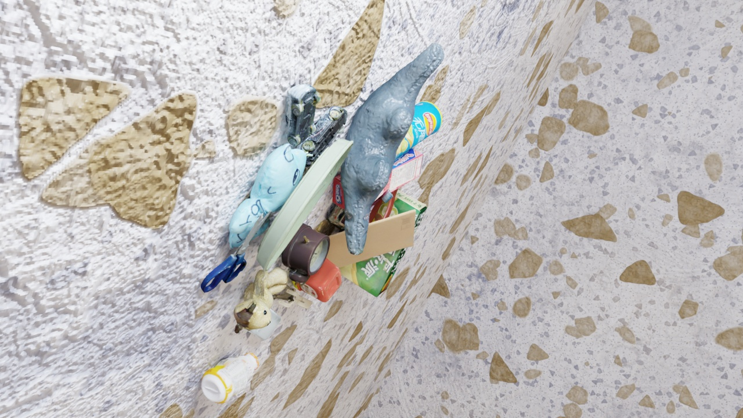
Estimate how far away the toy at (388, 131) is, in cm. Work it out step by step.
Edges: (436, 43), (349, 251)
True size ≈ 36.8 cm
Size in the image = √((436 − 349)² + (251 − 43)²) = 225 px
Focal length ≈ 530 px
Distance from the camera = focal length × true size / size in the image = 530 × 36.8 / 225 = 86.7 cm
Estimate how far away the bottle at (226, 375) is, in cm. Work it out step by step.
Edges: (203, 394), (258, 359)
True size ≈ 11.4 cm
Size in the image = √((258 − 203)² + (394 − 359)²) = 65 px
Distance from the camera = focal length × true size / size in the image = 530 × 11.4 / 65 = 93.0 cm
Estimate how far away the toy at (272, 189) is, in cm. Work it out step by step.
Edges: (295, 148), (235, 248)
True size ≈ 16.0 cm
Size in the image = √((295 − 235)² + (248 − 148)²) = 117 px
Distance from the camera = focal length × true size / size in the image = 530 × 16.0 / 117 = 72.5 cm
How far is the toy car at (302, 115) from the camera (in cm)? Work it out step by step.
Edges: (301, 84), (297, 146)
True size ≈ 8.3 cm
Size in the image = √((301 − 297)² + (146 − 84)²) = 62 px
Distance from the camera = focal length × true size / size in the image = 530 × 8.3 / 62 = 71.0 cm
